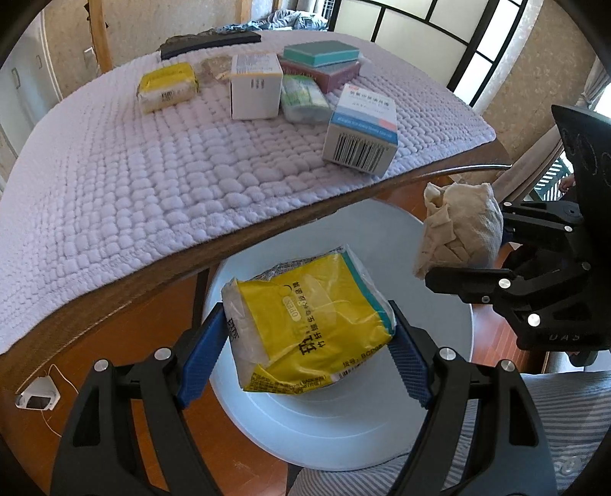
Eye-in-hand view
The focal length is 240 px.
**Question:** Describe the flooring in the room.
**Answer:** The floor is a shiny reddish-brown, like polished wood.

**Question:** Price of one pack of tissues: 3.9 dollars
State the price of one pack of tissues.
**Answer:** One pack of tissues costs 3.9 dollars.

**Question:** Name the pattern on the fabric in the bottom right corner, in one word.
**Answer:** Stripes

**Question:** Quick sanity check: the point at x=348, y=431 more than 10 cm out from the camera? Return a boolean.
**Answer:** true

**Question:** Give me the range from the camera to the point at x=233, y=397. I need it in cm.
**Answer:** 16.9 cm

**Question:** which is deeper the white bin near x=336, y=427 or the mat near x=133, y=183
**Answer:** the white bin

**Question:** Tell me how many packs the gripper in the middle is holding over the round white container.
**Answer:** It is holding one pack.

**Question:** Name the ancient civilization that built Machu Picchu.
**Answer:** The Inca

